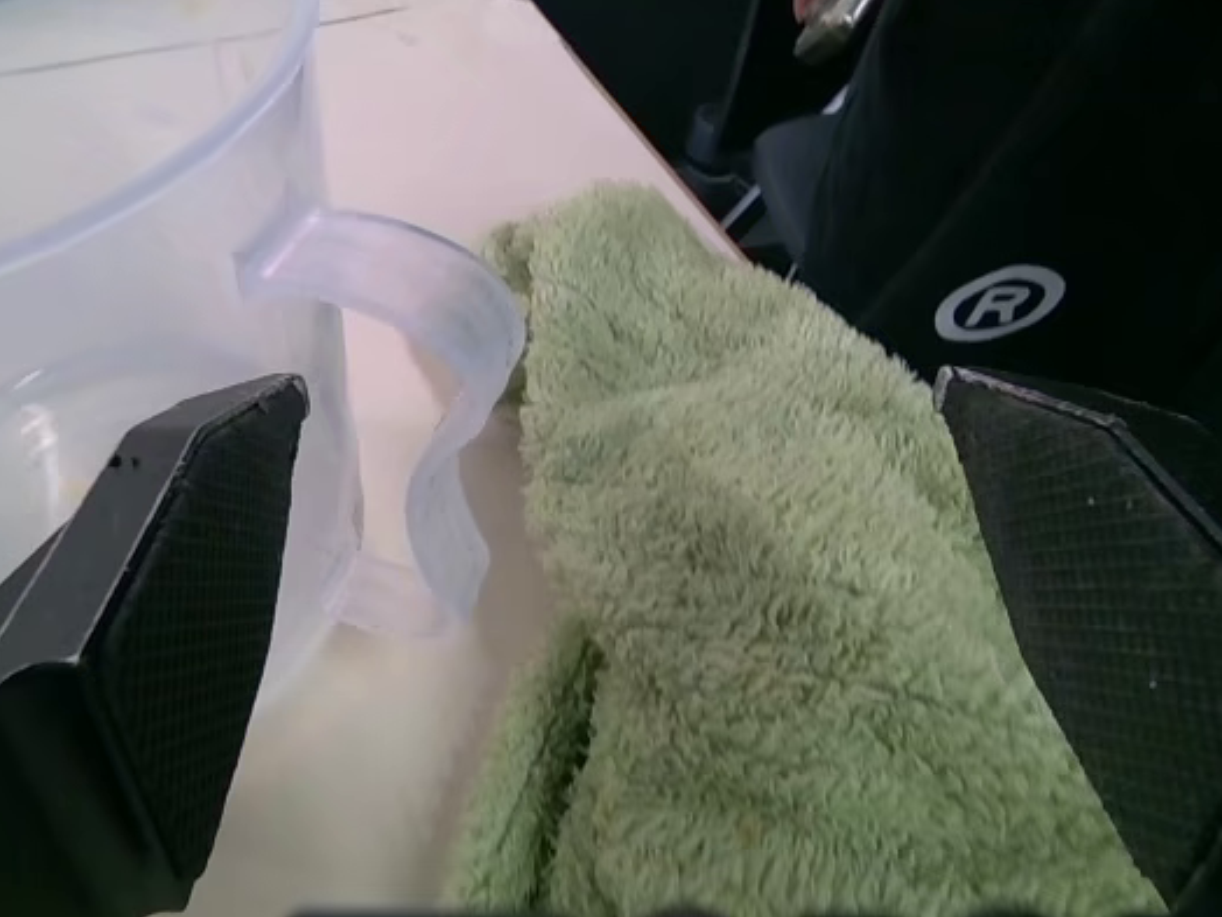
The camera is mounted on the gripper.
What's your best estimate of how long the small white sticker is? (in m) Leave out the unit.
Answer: 0.053
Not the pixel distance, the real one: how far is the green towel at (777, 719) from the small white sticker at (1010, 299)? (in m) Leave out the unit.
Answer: 0.311
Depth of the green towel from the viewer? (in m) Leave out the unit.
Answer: 0.117
